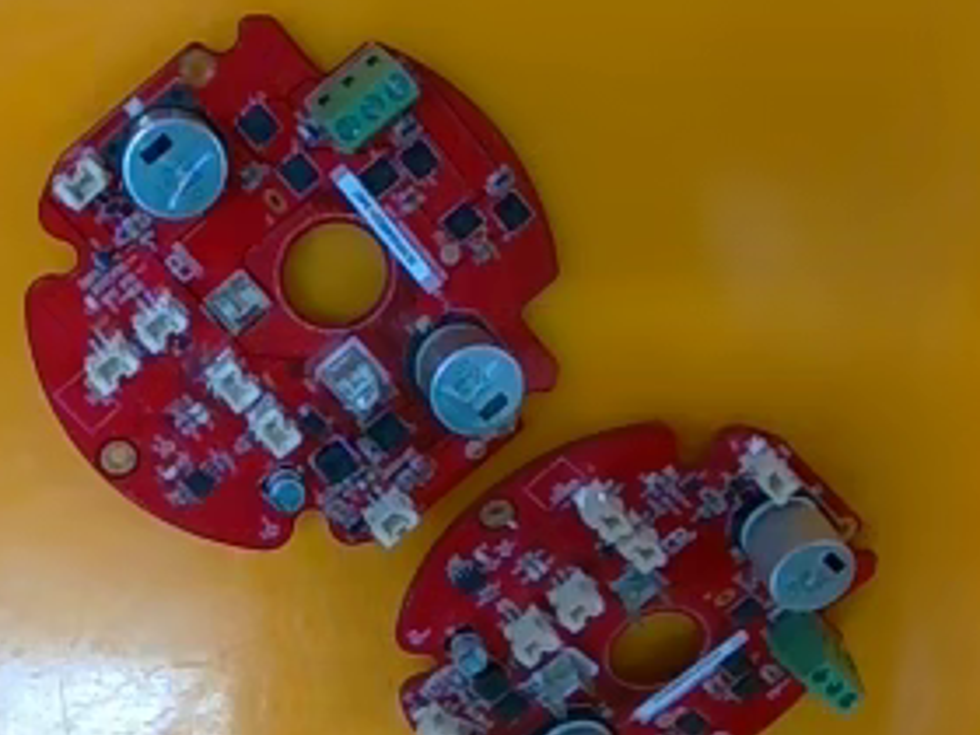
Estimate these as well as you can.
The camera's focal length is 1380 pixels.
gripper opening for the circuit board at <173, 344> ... 9.1 centimeters
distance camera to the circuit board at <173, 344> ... 23.7 centimeters
